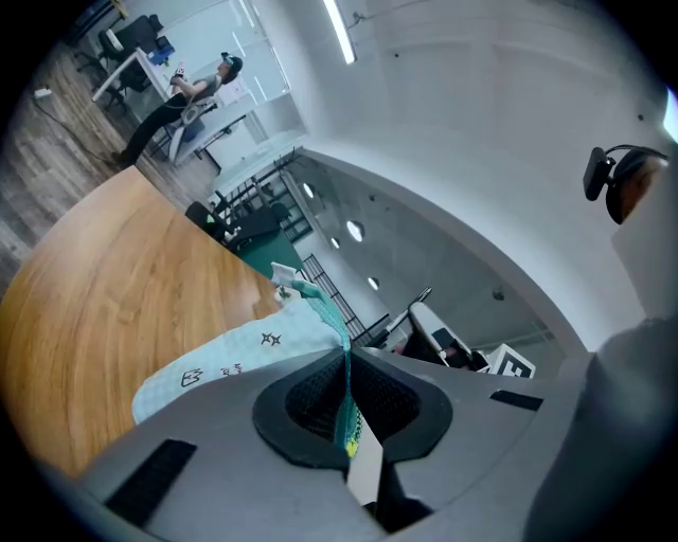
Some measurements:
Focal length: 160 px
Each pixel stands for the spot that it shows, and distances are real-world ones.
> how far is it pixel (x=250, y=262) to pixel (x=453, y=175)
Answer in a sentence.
Pixel (x=250, y=262) and pixel (x=453, y=175) sit about 2.21 m from each other.
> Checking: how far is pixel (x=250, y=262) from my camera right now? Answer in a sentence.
Looking through the camera, pixel (x=250, y=262) is about 1.34 m away.
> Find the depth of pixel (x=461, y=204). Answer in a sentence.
As far as I can tell, pixel (x=461, y=204) is 1.13 m from the camera.
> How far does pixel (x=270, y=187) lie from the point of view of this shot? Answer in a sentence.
In camera coordinates, pixel (x=270, y=187) has a depth of 5.21 m.
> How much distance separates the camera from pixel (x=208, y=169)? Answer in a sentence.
Pixel (x=208, y=169) sits 3.03 m from the camera.
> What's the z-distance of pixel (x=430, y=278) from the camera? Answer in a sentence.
The distance from the camera to pixel (x=430, y=278) is 4.14 m.
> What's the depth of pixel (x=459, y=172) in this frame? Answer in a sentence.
The estimated depth of pixel (x=459, y=172) from the camera is 1.36 m.
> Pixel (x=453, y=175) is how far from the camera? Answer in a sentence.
Pixel (x=453, y=175) is at a depth of 1.35 m.
